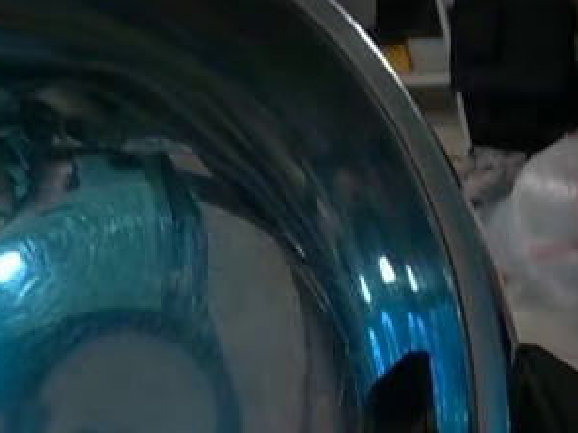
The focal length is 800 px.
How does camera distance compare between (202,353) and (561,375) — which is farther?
(202,353)

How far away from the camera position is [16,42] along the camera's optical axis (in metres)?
0.147

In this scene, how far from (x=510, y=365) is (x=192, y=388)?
0.222ft

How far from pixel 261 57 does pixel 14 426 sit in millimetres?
83

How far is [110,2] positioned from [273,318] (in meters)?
0.057

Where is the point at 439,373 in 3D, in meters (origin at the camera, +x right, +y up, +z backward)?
(0.018, -0.019, -0.094)

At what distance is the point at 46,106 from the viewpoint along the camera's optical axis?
0.497 feet

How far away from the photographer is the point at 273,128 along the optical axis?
0.125m

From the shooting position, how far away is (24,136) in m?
0.155

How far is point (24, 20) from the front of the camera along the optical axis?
144 millimetres

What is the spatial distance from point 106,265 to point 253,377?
0.037 metres

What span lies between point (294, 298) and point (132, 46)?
0.050m

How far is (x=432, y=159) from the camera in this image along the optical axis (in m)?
0.090

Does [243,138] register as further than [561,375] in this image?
Yes

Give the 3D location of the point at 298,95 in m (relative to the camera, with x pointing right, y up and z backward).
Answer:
(0.002, 0.017, -0.116)

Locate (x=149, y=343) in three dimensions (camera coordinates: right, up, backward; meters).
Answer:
(-0.024, -0.022, -0.142)

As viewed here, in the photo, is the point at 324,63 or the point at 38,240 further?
the point at 38,240

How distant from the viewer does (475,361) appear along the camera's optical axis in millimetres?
82

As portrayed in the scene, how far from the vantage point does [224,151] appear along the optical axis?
0.447 feet

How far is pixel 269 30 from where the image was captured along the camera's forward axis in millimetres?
112
